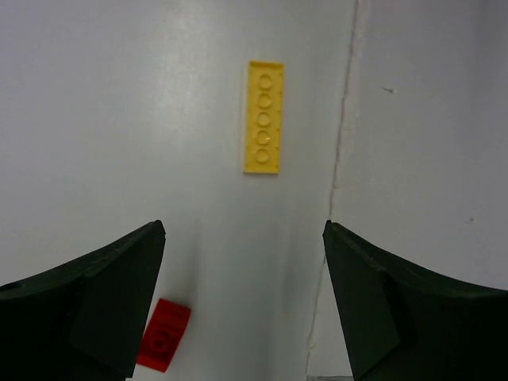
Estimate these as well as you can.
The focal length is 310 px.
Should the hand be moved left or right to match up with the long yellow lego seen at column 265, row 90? Right.
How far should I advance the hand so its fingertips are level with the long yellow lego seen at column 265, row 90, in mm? 163 mm.
